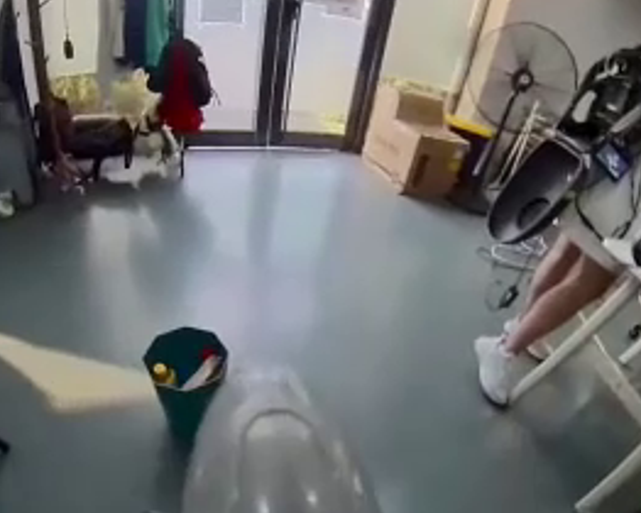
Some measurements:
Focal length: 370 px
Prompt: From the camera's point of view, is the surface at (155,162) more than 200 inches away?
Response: No.

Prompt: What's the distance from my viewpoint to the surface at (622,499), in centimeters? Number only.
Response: 99.0

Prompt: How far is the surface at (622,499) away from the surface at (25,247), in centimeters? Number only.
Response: 294.6

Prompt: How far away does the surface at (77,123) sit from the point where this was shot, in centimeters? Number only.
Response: 238.0

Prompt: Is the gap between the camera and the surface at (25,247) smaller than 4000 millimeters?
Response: Yes.

